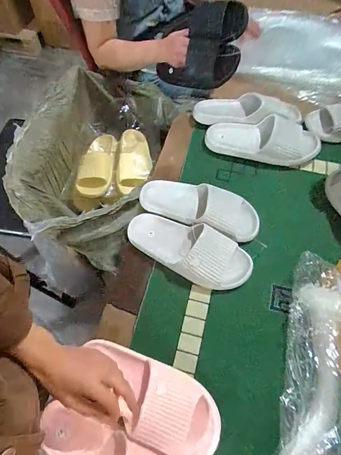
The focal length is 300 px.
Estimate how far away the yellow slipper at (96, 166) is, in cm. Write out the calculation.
Edges: (103, 134), (91, 198)
True size parallel to the image plane ≈ 19.5 cm
Size in the image = √((103 - 91)² + (198 - 134)²) = 65 px
Depth = focal length × true size / size in the image = 300 × 19.5 / 65 = 90.0 cm
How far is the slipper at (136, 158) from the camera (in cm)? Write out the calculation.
Edges: (132, 129), (125, 195)
True size parallel to the image plane ≈ 20.2 cm
Size in the image = √((132 - 125)² + (195 - 129)²) = 66 px
Depth = focal length × true size / size in the image = 300 × 20.2 / 66 = 91.8 cm
